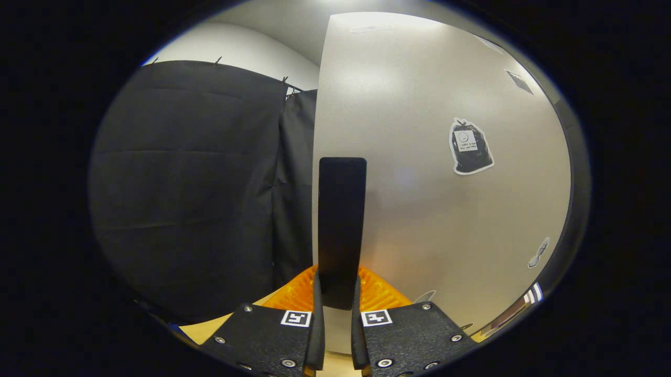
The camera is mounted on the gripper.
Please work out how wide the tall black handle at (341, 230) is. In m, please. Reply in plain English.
Best guess: 0.032 meters.
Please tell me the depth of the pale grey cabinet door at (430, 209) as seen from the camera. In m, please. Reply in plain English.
It's roughly 0.132 meters from the lens.
